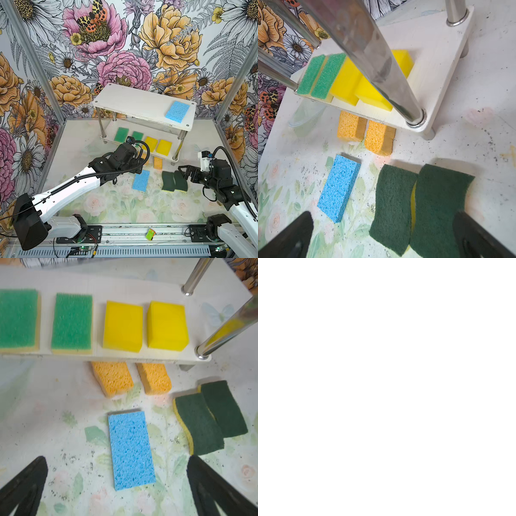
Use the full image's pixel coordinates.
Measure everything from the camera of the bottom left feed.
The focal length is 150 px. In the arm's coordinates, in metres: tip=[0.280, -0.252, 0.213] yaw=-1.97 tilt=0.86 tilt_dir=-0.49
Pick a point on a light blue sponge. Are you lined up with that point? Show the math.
Light blue sponge: pixel (130, 450)
Spot straight below the gripper: (104, 453)
Offset right in the picture ≈ 0.047 m
Offset up in the picture ≈ 0.005 m
Picture right, in the arm's axes = (cos(yaw), sin(yaw)) = (cos(-1.97), sin(-1.97)) = (-0.389, -0.921)
Picture up, in the arm's axes = (-sin(yaw), cos(yaw)) = (0.921, -0.389)
Move = offset right * picture right + offset up * picture up = 0.047 * (-0.389, -0.921) + 0.005 * (0.921, -0.389) = (-0.014, -0.045) m
Goal = tip + move = (0.280, -0.252) + (-0.014, -0.045) = (0.266, -0.297) m
Length of the move = sqrt((-0.014)^2 + (-0.045)^2) = 0.047 m
Lined up (within 0.02 m)? 0.047 >= 0.02, so no
